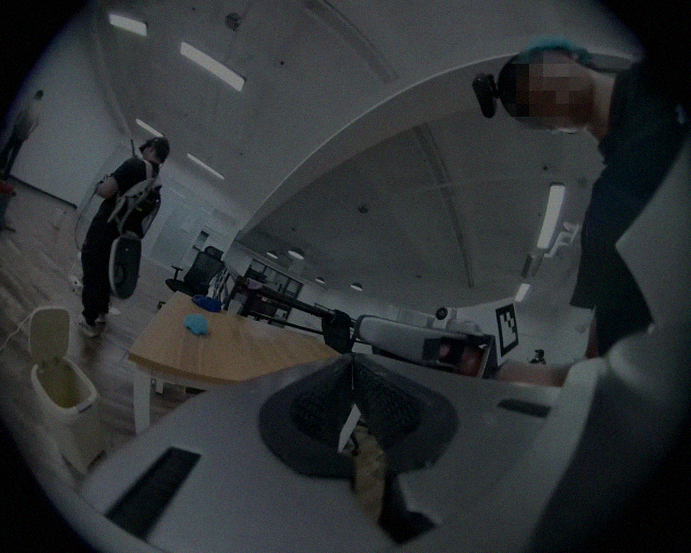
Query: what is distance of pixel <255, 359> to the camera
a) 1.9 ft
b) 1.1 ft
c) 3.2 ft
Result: a
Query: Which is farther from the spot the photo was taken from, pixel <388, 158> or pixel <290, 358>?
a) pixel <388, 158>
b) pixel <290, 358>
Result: a
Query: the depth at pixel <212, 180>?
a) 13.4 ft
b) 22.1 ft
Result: a
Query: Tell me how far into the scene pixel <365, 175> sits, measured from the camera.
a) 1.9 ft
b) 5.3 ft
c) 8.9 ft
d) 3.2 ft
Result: c
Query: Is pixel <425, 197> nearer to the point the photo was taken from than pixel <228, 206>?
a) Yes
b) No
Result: a
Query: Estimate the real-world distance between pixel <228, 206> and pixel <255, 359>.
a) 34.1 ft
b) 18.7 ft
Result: b
